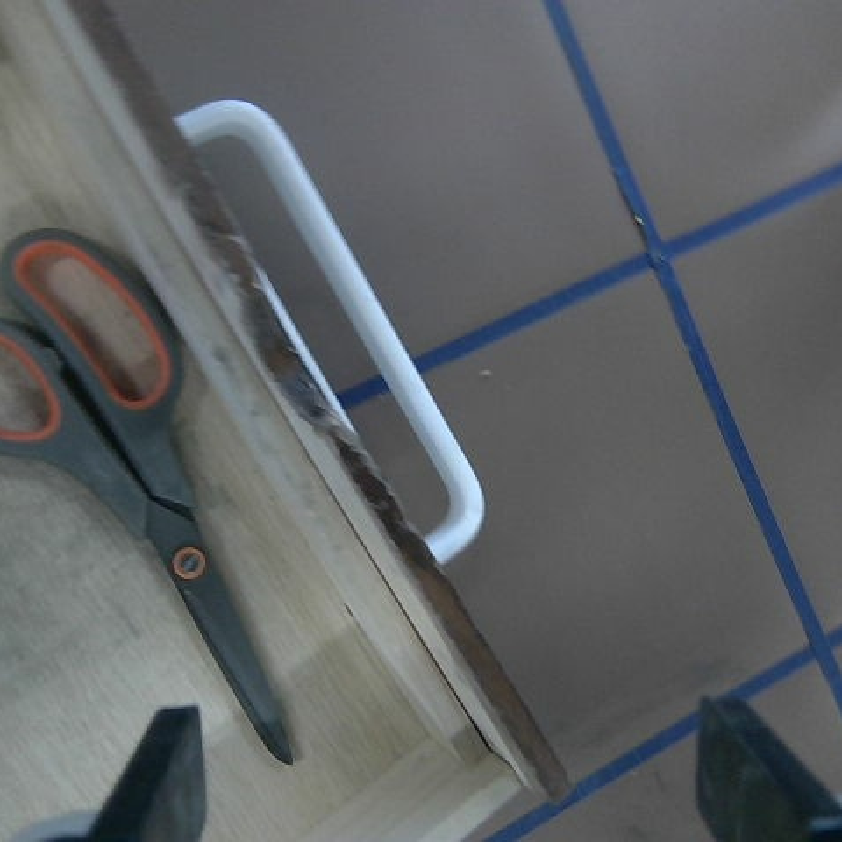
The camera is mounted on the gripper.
If I wanted my jaws lined up with the white bar handle, how far would I slide sideways? Give it in m. Just the number. Positive means right.
Answer: -0.060
In the wrist image, what vertical offset does the white bar handle have from the end effector's pointing axis? Give it in m. Just the number. Use signs: + is down.
Answer: -0.142
Robot, how far forward along the gripper's pointing direction is the white bar handle from your fingertips? Give it in m. Just the number.
Answer: 0.105
